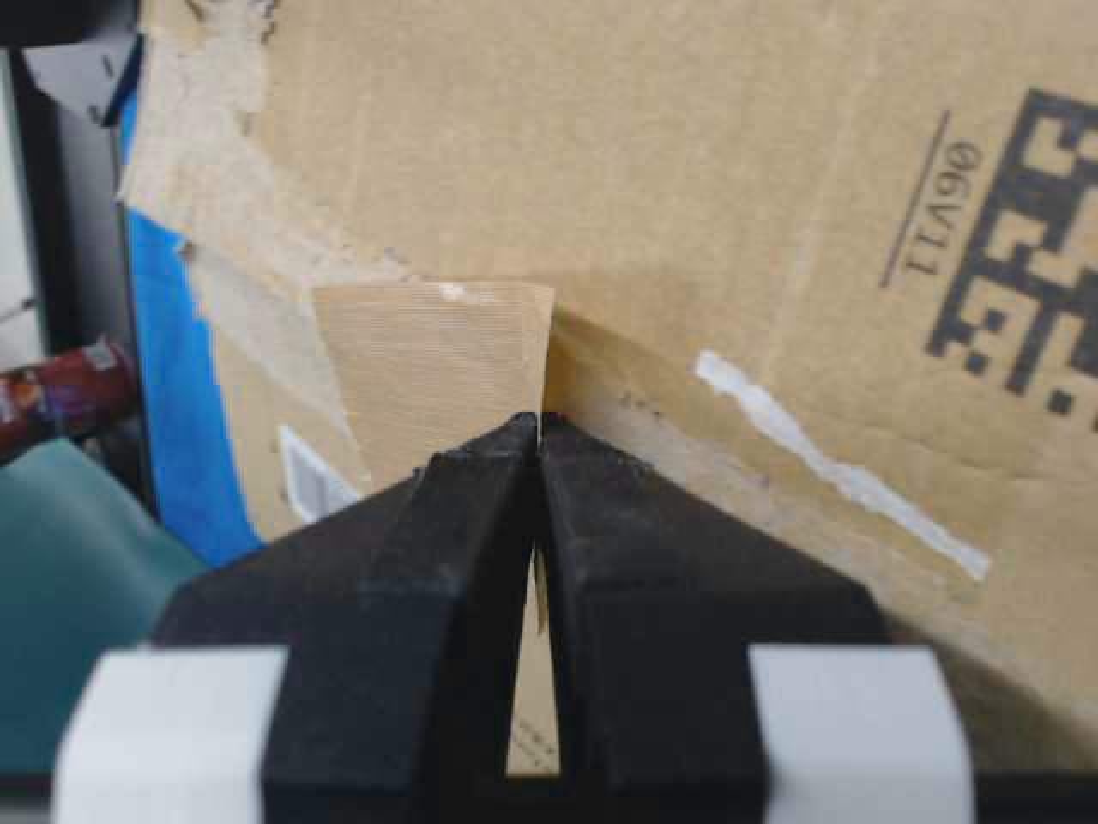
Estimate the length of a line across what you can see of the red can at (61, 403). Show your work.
True size ≈ 4.8 cm
Edge pixels: (48, 363), (73, 436)
Size in the image = √((73 - 48)² + (436 - 363)²) = 77 px
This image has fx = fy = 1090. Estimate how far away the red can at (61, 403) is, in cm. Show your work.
Distance from the camera = focal length · true size / size in the image = 1090 · 4.8 / 77 = 67.9 cm
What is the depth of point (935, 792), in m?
0.063
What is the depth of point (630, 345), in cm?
16.2
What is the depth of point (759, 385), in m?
0.145
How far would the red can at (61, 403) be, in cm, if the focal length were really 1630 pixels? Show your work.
Distance from the camera = focal length · true size / size in the image = 1630 · 4.8 / 77 = 101.6 cm
